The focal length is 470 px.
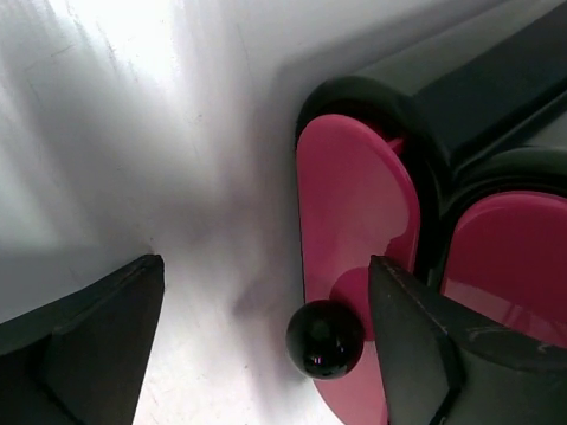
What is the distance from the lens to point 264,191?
17.2 cm

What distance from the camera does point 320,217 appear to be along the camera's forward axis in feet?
0.543

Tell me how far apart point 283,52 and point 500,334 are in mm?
105

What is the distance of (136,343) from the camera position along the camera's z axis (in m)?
0.126

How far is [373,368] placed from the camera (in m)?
0.188

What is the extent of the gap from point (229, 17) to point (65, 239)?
0.077 m

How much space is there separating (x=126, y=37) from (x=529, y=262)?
10.9 centimetres

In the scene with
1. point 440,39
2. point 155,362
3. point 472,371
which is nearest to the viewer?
point 472,371

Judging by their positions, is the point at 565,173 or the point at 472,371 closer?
the point at 472,371

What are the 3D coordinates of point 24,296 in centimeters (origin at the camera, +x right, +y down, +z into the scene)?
(-7.1, 2.3, 12.6)

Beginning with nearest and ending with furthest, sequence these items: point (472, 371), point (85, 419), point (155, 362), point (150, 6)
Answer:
point (472, 371) → point (85, 419) → point (150, 6) → point (155, 362)

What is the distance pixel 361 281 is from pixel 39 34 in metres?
0.120

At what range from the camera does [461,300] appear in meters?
0.125

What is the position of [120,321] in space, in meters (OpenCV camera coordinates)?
(-0.040, 0.027, 0.113)

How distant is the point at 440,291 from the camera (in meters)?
0.131

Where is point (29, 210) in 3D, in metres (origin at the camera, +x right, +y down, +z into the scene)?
(-0.064, -0.001, 0.116)

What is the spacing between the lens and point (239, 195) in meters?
0.165

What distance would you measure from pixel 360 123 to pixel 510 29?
0.068 m

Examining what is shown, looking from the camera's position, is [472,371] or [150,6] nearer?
[472,371]

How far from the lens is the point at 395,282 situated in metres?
0.117

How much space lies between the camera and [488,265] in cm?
11.4

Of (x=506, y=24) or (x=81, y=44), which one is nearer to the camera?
(x=81, y=44)

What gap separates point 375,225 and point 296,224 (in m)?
0.058
